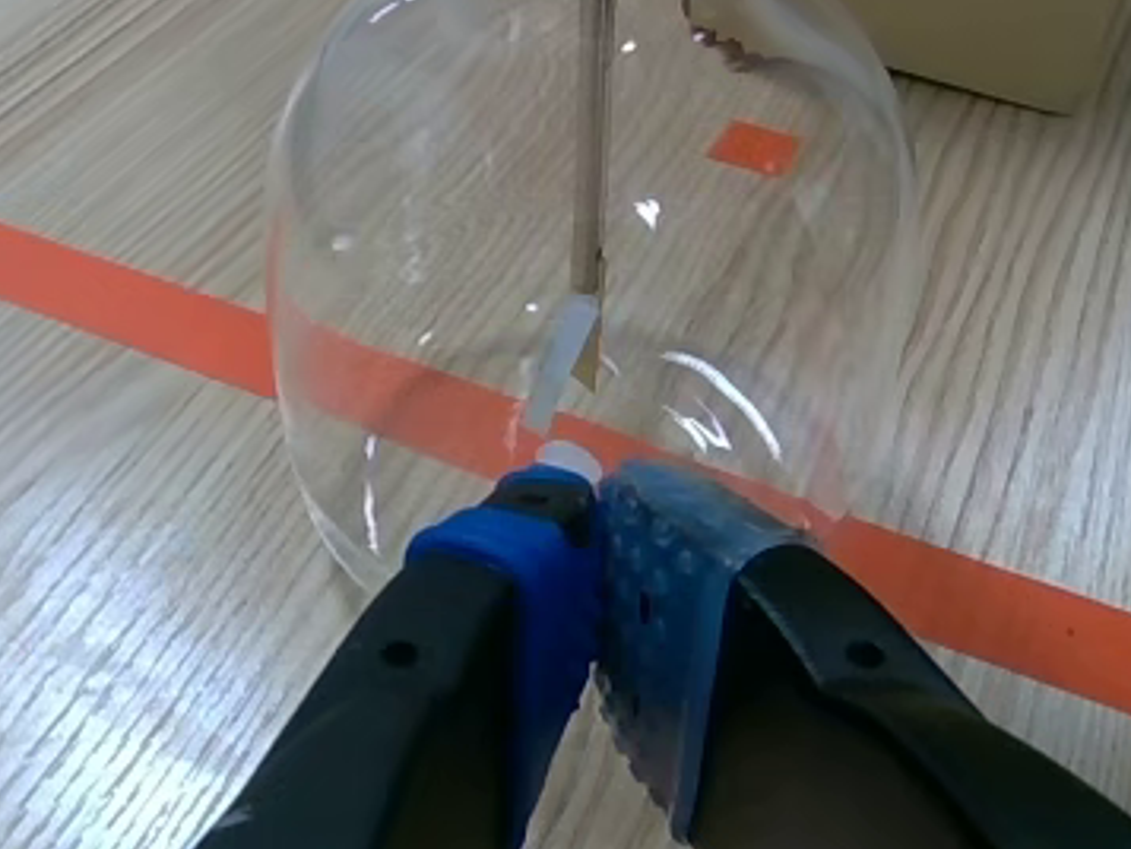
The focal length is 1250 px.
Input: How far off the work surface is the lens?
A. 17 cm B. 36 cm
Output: A
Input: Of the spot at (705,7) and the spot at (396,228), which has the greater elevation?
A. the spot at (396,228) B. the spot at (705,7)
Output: B
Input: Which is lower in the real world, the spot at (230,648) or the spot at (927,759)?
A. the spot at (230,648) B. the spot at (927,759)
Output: A
